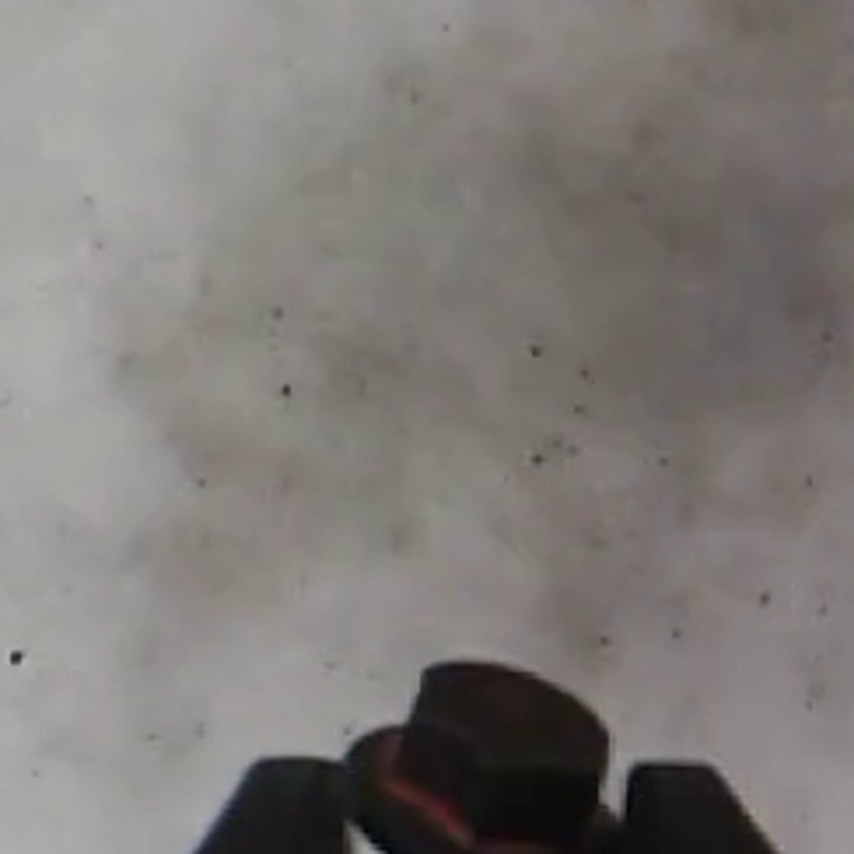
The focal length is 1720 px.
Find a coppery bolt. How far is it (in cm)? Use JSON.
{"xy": [498, 747], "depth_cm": 11.3}
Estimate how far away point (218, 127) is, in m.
0.205
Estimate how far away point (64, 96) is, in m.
0.208
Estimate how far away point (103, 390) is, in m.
0.207
